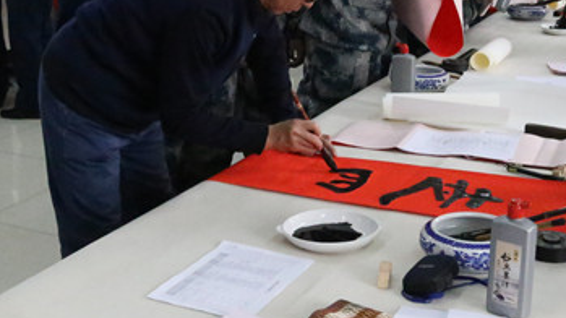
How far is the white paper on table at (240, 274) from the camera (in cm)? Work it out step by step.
Edge pixels: (148, 296), (312, 260)
Actual span ≈ 29.1 cm
Apparent span = √((312 - 148)² + (296 - 260)²) = 168 px
Focal length ≈ 900 px
Depth = focal length · actual span / apparent span = 900 · 29.1 / 168 = 155.9 cm
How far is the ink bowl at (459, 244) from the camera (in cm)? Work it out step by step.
Edge pixels: (419, 243), (490, 243)
Actual span ≈ 12.9 cm
Apparent span = 490 - 419 = 71 px
Depth = focal length · actual span / apparent span = 900 · 12.9 / 71 = 163.5 cm
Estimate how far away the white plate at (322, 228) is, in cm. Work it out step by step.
Edge pixels: (278, 231), (378, 231)
Actual span ≈ 19.4 cm
Apparent span = 378 - 278 = 100 px
Depth = focal length · actual span / apparent span = 900 · 19.4 / 100 = 174.6 cm
